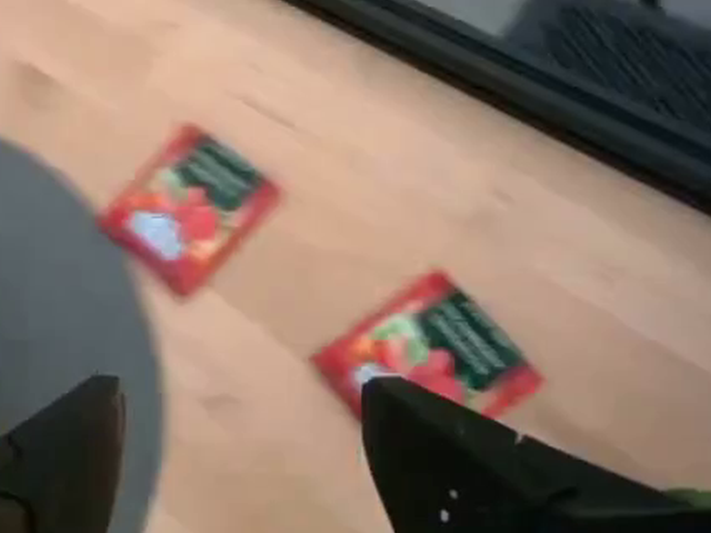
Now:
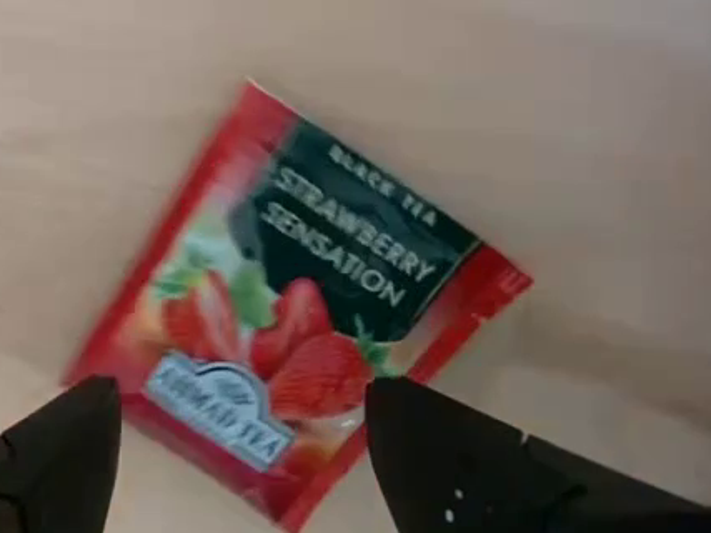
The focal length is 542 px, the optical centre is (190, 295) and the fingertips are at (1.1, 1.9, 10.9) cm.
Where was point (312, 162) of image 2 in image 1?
[460, 305]
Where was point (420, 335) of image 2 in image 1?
[492, 394]
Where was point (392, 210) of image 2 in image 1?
[490, 335]
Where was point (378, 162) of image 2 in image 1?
[488, 314]
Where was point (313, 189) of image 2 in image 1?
[458, 315]
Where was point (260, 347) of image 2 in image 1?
[416, 372]
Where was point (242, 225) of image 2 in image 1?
[421, 320]
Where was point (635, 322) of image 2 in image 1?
[591, 419]
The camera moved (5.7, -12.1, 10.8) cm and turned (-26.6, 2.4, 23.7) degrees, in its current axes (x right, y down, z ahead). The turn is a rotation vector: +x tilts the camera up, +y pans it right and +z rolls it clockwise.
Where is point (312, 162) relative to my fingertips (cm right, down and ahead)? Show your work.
Match in image 1: (460, 305)
Lens distortion: small
With the camera's turn undone = (460, 305) rotated by (26.6, -2.4, -23.7) degrees = (395, -82)
Shift in y = -82 - 162 = -244 px
Pixels from centre = -82 - 295 = -377 px
Depth = (focal length · move down - pixels from centre · move ahead) / shift = (542 · (-12.1) - (-377) · 10.8) / (-244) = (-6558.2 - (-4071.6)) / (-244) = -2486.6 / (-244) = 10.2 cm
Right of the camera = (x - centre x) · depth / focal length = (312 - 190) · 10.2 / 542 = 2.3 cm
Down from the camera = (y - centre y) · depth / focal length = (162 - 295) · 10.2 / 542 = -2.5 cm
Offset = (right, down, depth) - fingertips = (2.3, -2.5, 10.2) - (1.1, 1.9, 10.9) = (1.2, -4.4, -0.7) cm
If I closed now, would that point be between the fingertips? no
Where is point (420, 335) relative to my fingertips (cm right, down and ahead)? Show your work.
Match in image 1: (492, 394)
Lens distortion: small
With the camera's turn undone = (492, 394) rotated by (26.6, -2.4, -23.7) degrees = (446, 9)
Shift in y = 9 - 335 = -326 px
Pixels from centre = 9 - 295 = -286 px
Depth = (focal length · move down - pixels from centre · move ahead) / shift = (542 · (-12.1) - (-286) · 10.8) / (-326) = (-6558.2 - (-3088.8)) / (-326) = -3469.4 / (-326) = 10.6 cm
Right of the camera = (x - centre x) · depth / focal length = (420 - 190) · 10.6 / 542 = 4.5 cm
Down from the camera = (y - centre y) · depth / focal length = (335 - 295) · 10.6 / 542 = 0.8 cm
Offset = (right, down, depth) - fingertips = (4.5, 0.8, 10.6) - (1.1, 1.9, 10.9) = (3.4, -1.1, -0.3) cm
If I closed now, would that point be between the fingertips? maybe
